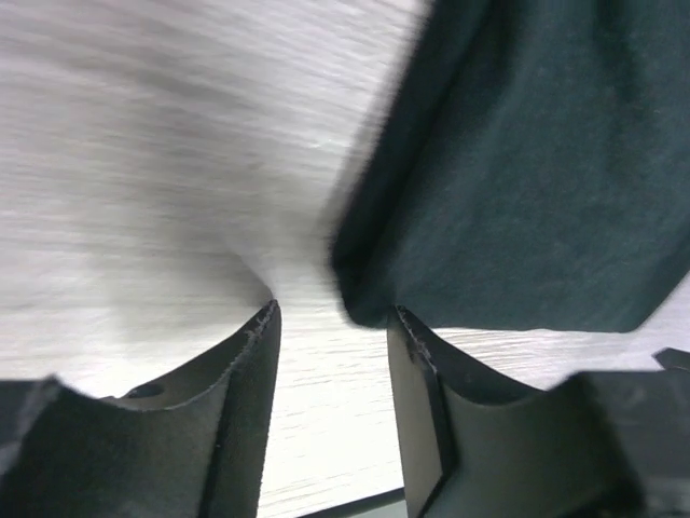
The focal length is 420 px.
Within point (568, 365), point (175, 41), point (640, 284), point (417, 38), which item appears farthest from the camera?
point (568, 365)

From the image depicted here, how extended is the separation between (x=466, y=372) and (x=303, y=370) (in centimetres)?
10.5

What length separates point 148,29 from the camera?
9.0 cm

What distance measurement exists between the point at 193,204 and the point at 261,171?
2.1 centimetres

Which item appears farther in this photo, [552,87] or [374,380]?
[374,380]

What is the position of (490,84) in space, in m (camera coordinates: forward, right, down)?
(0.121, 0.041, -0.051)

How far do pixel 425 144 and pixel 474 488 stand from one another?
0.320 feet

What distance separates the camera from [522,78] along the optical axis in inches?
4.93

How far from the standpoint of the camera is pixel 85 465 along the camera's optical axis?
0.040 meters

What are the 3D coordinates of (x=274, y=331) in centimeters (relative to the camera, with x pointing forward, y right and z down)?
(13.4, -2.3, 2.2)

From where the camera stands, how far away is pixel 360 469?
0.256m

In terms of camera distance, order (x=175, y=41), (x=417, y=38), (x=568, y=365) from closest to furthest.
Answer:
(x=175, y=41), (x=417, y=38), (x=568, y=365)

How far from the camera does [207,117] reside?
0.346ft

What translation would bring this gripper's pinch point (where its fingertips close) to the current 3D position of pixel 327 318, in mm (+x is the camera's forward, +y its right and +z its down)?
(17, -4, 4)

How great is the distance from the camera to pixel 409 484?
0.348 feet

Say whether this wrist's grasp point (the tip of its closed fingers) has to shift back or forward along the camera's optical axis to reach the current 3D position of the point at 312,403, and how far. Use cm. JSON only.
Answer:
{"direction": "forward", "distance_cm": 4.5}

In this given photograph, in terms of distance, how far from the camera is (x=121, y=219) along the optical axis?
110 millimetres

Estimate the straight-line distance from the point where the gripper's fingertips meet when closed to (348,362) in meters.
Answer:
0.048

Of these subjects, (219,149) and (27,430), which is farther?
(219,149)

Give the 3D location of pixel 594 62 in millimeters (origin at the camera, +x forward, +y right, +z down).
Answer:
(139, 82, -66)

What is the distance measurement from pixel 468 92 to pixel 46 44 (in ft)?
0.338

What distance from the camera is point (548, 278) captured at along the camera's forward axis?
8.12 inches

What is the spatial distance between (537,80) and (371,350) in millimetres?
123

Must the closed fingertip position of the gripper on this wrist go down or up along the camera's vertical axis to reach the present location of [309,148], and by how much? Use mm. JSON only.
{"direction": "up", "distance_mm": 51}

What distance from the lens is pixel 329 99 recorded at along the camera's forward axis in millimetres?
117

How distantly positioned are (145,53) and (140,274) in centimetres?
5.9

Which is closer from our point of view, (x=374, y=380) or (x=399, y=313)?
(x=399, y=313)
